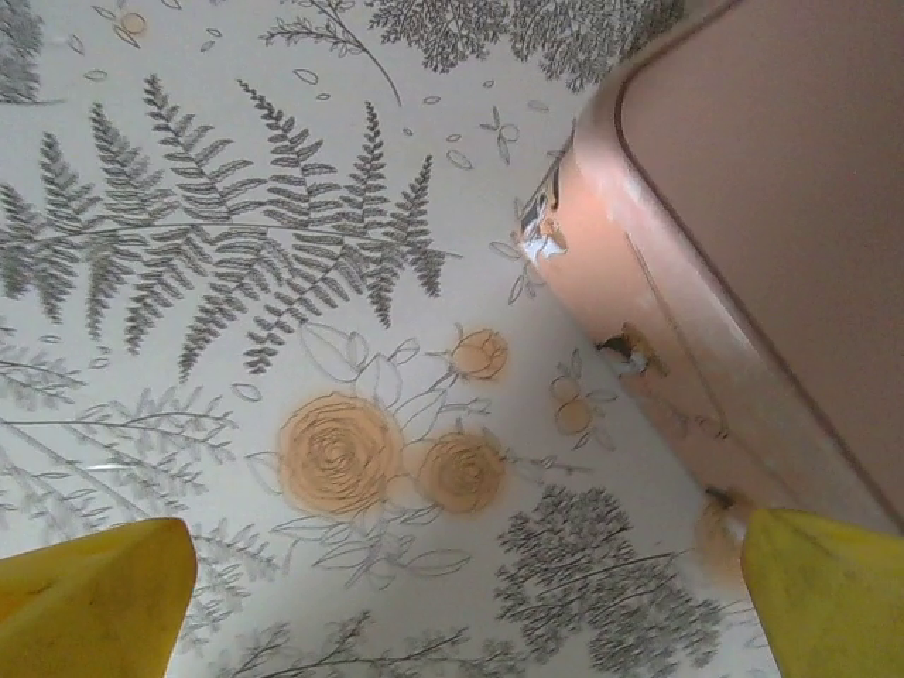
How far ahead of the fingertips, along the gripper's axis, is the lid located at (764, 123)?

5.2 centimeters

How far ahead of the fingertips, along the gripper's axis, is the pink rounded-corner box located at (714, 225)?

4.0 centimeters

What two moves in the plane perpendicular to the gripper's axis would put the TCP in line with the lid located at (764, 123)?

6.2 centimeters right, then 6.3 centimeters up

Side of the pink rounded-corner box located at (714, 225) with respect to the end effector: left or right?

right

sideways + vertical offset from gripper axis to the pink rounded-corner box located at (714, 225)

5.0 centimeters right, then 4.4 centimeters up

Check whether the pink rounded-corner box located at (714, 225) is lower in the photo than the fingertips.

no

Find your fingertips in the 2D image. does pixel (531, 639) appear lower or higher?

lower

